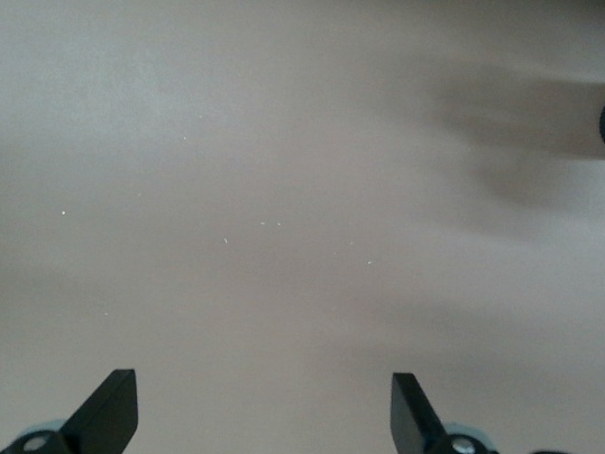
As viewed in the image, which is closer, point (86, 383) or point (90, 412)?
point (90, 412)

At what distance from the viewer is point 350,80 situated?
1.829 ft

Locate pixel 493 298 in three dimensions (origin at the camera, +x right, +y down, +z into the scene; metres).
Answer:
(0.258, 0.097, 0.590)

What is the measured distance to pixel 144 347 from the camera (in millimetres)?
594

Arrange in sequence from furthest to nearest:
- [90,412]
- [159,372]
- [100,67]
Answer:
[159,372] → [100,67] → [90,412]

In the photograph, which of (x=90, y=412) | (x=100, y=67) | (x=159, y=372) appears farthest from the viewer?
(x=159, y=372)

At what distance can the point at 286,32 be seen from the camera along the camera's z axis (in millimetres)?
551

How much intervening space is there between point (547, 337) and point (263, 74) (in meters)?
0.521

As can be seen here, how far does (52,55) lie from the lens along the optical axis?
21.70 inches

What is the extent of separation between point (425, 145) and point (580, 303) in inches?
11.98

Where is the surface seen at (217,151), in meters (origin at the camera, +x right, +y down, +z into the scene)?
(-0.112, -0.099, 0.566)

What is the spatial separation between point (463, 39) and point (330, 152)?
0.221 m

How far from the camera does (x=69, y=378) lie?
0.598 m

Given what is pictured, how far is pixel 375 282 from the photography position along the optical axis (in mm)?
586

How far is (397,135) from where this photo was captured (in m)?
0.565

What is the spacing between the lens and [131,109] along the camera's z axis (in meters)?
0.559

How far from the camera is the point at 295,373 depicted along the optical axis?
0.599 m

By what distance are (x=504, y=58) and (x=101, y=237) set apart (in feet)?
1.893

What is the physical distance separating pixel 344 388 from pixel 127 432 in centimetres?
50.0

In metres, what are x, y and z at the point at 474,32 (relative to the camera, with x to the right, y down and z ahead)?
(0.219, -0.249, 0.552)

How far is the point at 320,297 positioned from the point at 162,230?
0.230 m

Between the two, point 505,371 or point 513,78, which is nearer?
point 513,78
